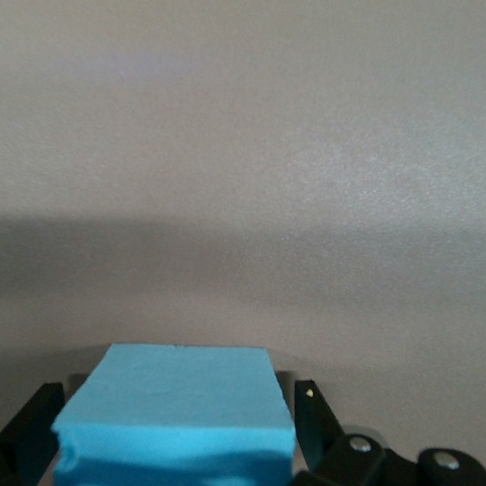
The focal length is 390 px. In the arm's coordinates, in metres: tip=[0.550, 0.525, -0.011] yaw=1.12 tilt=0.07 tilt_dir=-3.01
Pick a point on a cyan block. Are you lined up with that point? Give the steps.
Cyan block: pixel (179, 406)
Spot straight below the gripper: (181, 387)
Gap right in the picture ≈ 0.005 m
Gap up in the picture ≈ 0.018 m (measured in the arm's xy plane; from this camera angle, the point appears below the landing spot)
Picture right, in the arm's axes = (cos(yaw), sin(yaw)) = (cos(1.12), sin(1.12)) = (0.436, 0.900)
Picture up, in the arm's axes = (-sin(yaw), cos(yaw)) = (-0.900, 0.436)
Move = gap right × picture right + gap up × picture up = 0.005 × (0.436, 0.900) + 0.018 × (-0.900, 0.436) = (-0.014, 0.012) m
Target = tip + move = (0.550, 0.525) + (-0.014, 0.012) = (0.536, 0.537) m
Distance to move = √((-0.014)² + 0.012²) = 0.018 m
Lined up (within 0.02 m)? 0.018 < 0.02, so yes
